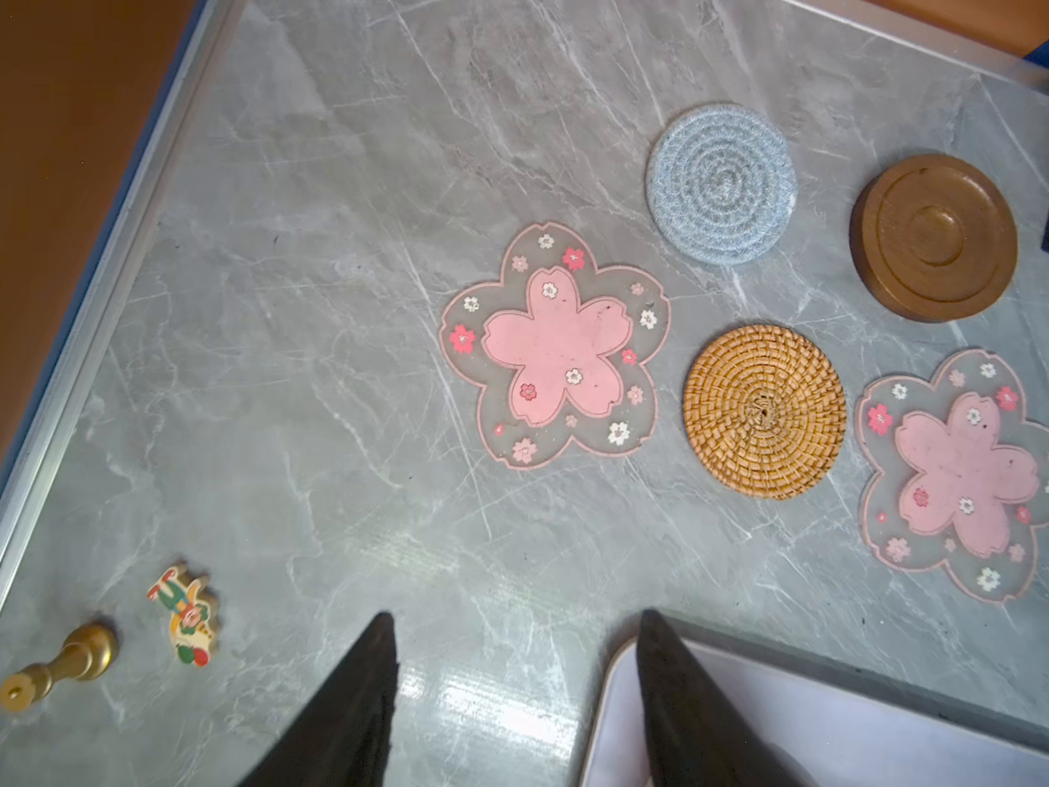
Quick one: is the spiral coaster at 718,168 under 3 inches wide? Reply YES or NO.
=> NO.
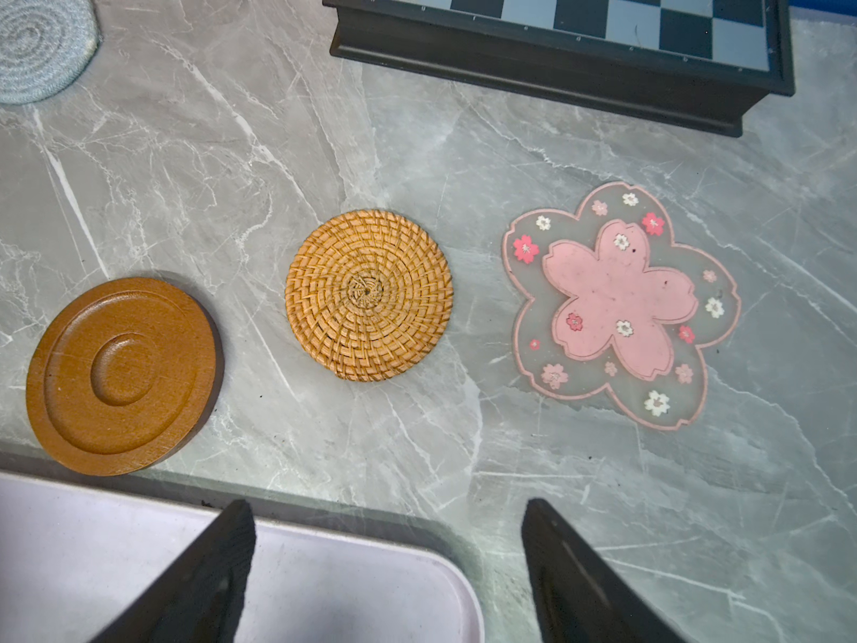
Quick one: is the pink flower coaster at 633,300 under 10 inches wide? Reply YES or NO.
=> YES.
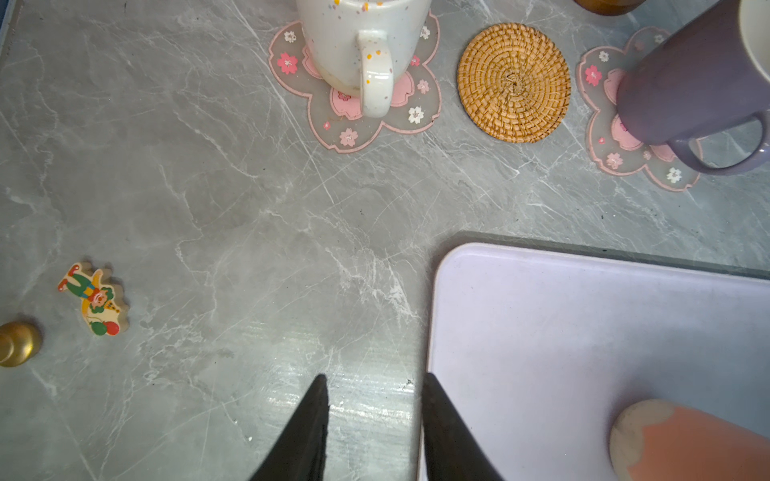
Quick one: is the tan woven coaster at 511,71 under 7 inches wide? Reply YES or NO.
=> YES.
